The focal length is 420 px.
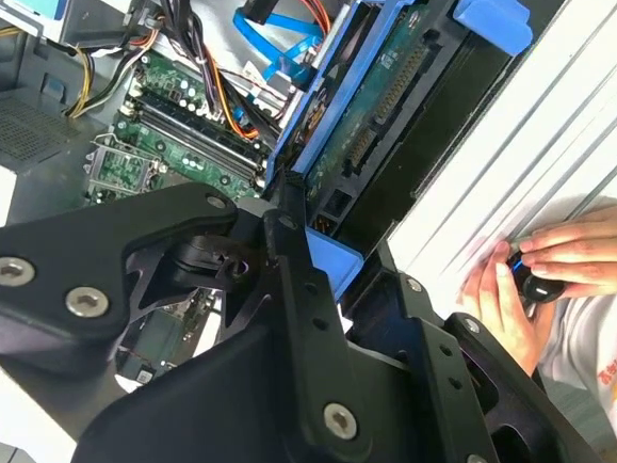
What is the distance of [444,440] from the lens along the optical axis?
0.069 metres

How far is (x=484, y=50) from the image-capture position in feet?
0.349

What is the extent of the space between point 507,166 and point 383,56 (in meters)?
0.380

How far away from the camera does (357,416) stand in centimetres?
6.5

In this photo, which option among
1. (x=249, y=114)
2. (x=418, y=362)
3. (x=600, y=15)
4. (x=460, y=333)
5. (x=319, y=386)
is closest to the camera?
(x=319, y=386)

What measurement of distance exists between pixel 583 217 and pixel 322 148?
17.12 inches

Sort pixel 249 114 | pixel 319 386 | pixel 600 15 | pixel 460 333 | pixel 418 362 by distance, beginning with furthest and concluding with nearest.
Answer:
pixel 600 15 → pixel 249 114 → pixel 460 333 → pixel 418 362 → pixel 319 386

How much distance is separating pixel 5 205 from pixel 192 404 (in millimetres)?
341

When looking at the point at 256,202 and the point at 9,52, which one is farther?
the point at 9,52

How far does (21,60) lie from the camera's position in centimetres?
41.4

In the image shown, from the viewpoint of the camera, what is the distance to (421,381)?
0.084 m

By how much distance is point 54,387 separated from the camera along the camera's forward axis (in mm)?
60

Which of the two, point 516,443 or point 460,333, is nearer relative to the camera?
point 516,443

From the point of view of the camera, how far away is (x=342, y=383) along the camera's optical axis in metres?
0.069

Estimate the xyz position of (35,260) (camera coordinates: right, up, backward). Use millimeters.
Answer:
(-44, -5, -66)

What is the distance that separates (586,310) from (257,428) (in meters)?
0.794

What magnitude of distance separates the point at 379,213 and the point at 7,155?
32.2 centimetres

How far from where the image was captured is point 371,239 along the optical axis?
13.2cm

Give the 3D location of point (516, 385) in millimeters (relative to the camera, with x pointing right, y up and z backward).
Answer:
(49, -36, -99)

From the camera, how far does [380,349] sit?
11.3 centimetres

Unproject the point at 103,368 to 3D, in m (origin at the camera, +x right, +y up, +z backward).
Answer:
(-0.032, -0.022, -0.066)

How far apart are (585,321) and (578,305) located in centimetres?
2.8

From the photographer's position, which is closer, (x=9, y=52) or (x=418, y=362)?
(x=418, y=362)
